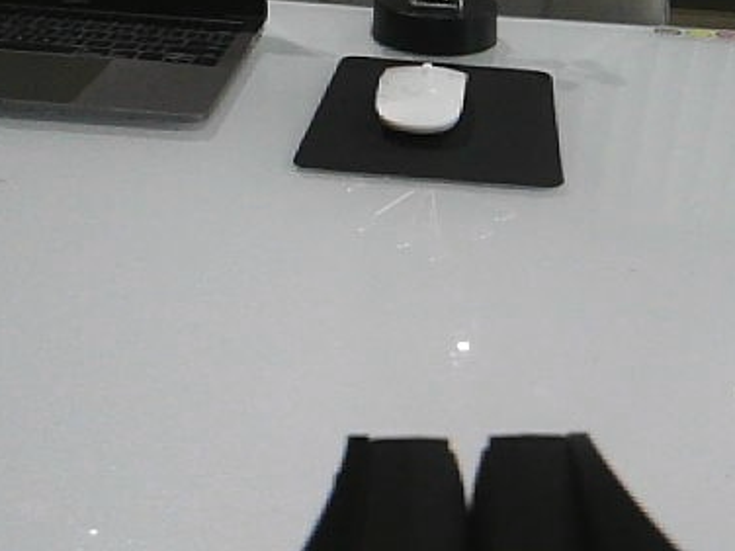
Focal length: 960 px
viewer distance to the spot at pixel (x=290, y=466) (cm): 36.1
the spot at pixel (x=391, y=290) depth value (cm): 46.4
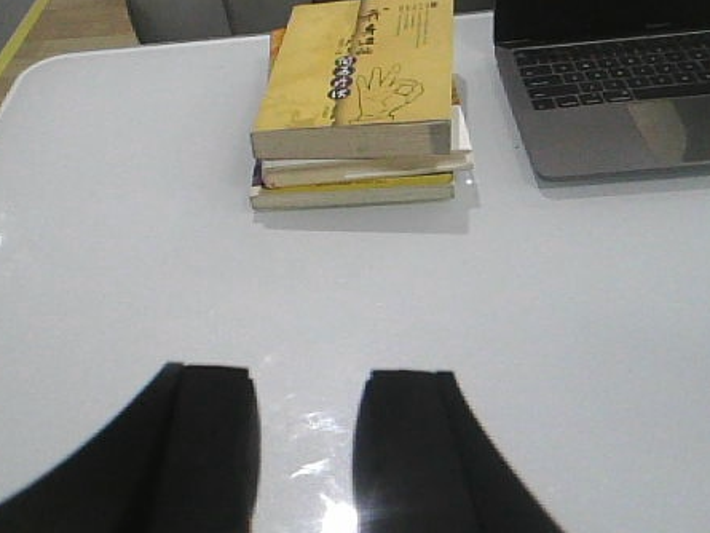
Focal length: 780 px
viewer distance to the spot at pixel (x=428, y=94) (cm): 56.9
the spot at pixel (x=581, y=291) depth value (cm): 50.9
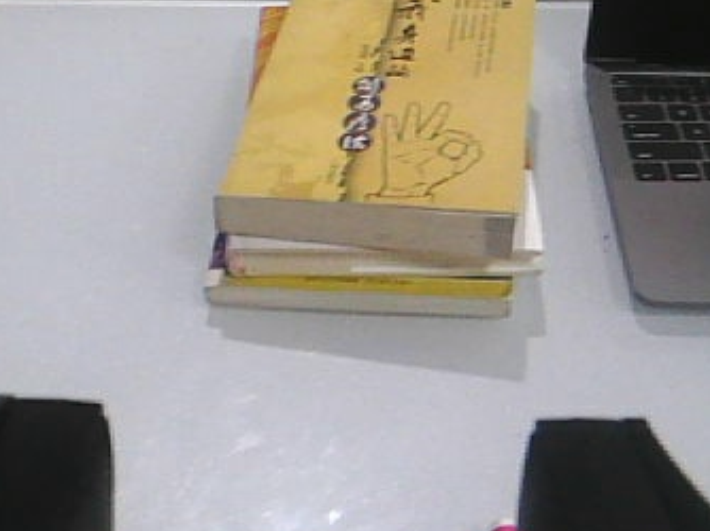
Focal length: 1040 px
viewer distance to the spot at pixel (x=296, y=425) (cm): 47.8
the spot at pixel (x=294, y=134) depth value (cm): 52.8
